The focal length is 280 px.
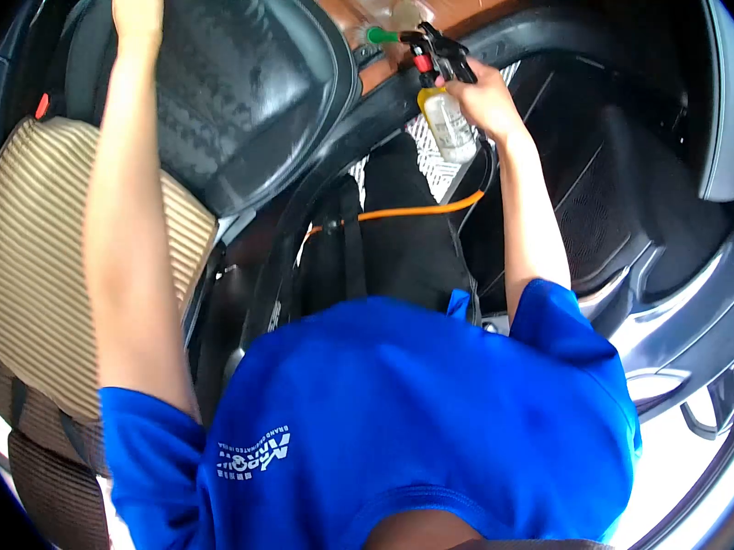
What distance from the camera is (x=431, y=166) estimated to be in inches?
45.53

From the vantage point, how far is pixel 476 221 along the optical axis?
1.962 ft

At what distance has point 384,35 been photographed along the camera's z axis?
1.214 ft

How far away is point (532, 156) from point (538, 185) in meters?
0.034

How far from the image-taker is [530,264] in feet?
0.893

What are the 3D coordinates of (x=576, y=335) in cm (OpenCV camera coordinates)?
(16.2, 5.0, 17.1)

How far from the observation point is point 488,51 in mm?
409

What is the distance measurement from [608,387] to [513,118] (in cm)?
27.4

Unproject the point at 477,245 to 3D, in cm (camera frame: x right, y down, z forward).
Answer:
(25.4, -6.5, 61.1)

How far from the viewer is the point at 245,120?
32.7 centimetres

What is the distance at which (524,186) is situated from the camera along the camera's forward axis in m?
0.257

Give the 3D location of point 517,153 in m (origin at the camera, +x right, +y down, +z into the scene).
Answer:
(0.160, -0.127, 0.248)

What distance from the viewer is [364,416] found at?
0.563 feet

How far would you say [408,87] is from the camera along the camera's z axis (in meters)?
0.517
